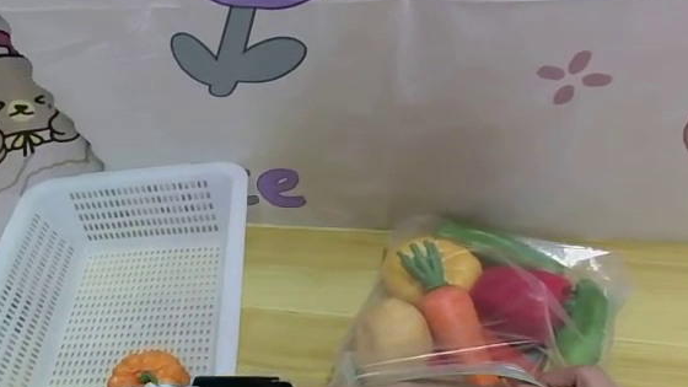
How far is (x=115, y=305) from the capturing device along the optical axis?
1.928 ft

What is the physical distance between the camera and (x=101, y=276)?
2.050ft

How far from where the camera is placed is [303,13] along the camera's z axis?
0.466 m

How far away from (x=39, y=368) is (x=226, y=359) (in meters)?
0.242

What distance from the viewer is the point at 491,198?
1.967ft

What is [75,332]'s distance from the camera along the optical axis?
22.16 inches

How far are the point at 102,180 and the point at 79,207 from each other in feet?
0.162

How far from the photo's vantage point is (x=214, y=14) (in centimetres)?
47.2

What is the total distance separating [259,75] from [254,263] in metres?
0.245

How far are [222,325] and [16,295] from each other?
9.80 inches

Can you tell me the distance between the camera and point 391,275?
56.6cm

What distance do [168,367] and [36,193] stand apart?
0.970 ft

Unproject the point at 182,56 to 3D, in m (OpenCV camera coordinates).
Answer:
(-0.142, -0.134, 0.504)

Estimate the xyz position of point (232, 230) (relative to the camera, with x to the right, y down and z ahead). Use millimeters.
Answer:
(-107, 39, 542)

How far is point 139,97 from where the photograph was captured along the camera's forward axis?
21.57 inches

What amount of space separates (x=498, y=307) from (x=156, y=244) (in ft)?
1.290

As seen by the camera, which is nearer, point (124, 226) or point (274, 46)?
point (274, 46)

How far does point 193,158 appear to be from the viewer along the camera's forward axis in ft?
2.041

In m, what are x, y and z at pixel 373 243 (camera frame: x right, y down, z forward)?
(0.032, 0.064, 0.660)
